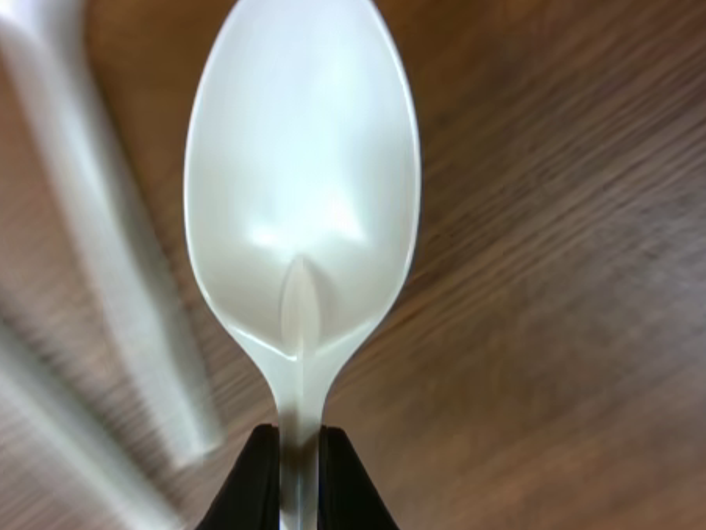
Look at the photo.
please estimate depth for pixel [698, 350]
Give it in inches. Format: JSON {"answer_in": 4.8}
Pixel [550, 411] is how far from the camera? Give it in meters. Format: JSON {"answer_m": 0.124}
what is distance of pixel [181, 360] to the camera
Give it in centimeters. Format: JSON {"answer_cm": 11.8}
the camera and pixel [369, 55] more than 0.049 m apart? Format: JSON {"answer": true}
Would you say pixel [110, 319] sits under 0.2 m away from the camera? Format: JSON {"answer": true}
